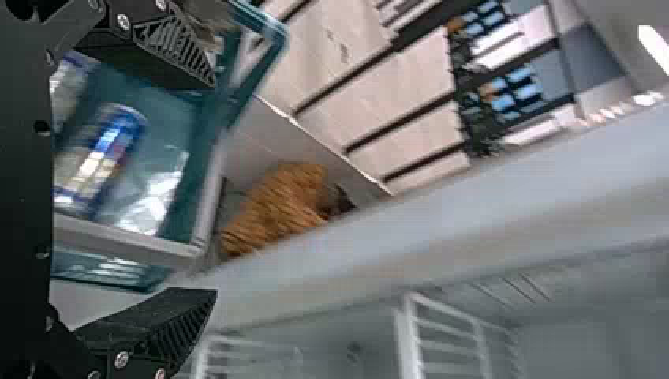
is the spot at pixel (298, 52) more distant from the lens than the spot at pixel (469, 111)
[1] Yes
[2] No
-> 2
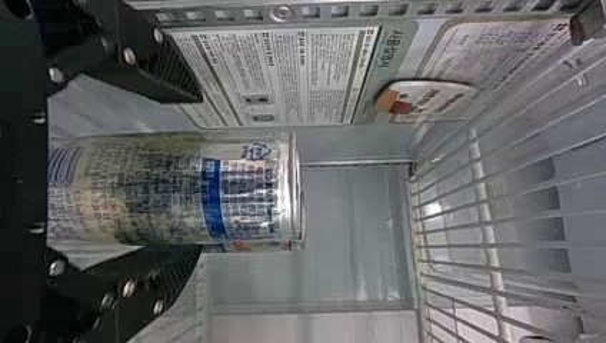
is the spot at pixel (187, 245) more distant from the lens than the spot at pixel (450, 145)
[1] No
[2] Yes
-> 1
